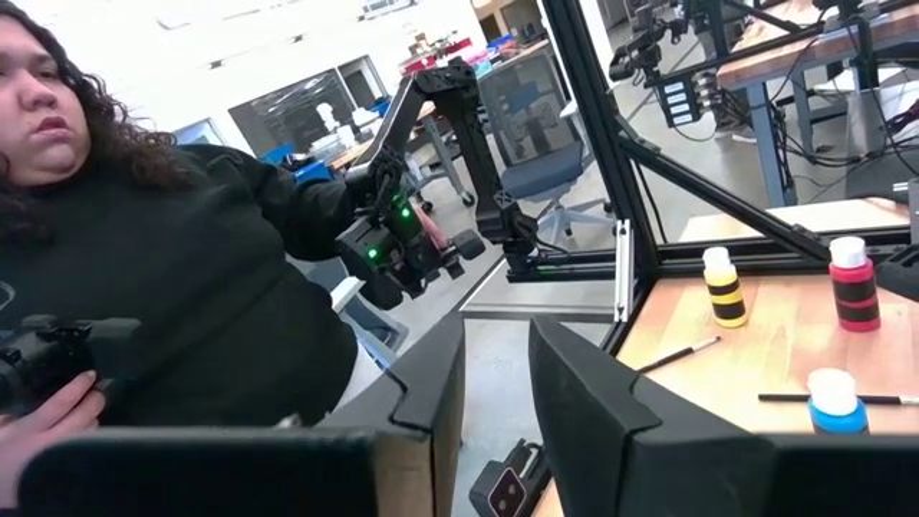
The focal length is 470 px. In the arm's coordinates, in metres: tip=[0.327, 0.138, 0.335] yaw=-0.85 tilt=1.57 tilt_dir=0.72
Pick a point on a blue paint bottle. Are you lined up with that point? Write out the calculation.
Blue paint bottle: at (834, 404)
Going straight down, the gripper lands: below the image
Gap right in the image ≈ 0.172 m
Gap up in the image ≈ 0.183 m
Image right, in the arm's axes = (cos(yaw), sin(yaw)) = (cos(-0.85), sin(-0.85)) = (0.660, -0.751)
Image up, in the arm's axes = (-sin(yaw), cos(yaw)) = (0.751, 0.660)
Move = gap right × image right + gap up × image up = 0.172 × (0.660, -0.751) + 0.183 × (0.751, 0.660) = (0.251, -0.008) m
Goal = tip + move = (0.327, 0.138) + (0.251, -0.008) = (0.578, 0.130) m
Length of the move = √(0.251² + (-0.008)²) = 0.251 m
Lined up (within 0.02 m)? 0.251 ≥ 0.02, so no
